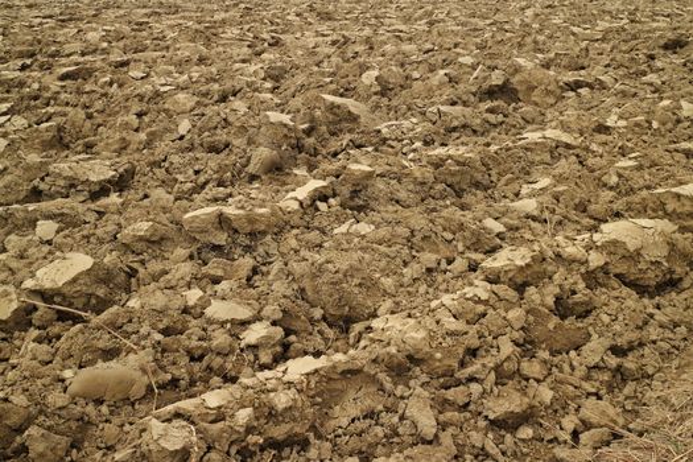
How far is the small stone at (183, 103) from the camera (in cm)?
327.1
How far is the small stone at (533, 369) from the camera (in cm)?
198.2
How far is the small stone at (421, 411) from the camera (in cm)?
180.6
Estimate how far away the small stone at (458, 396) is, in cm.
186.5
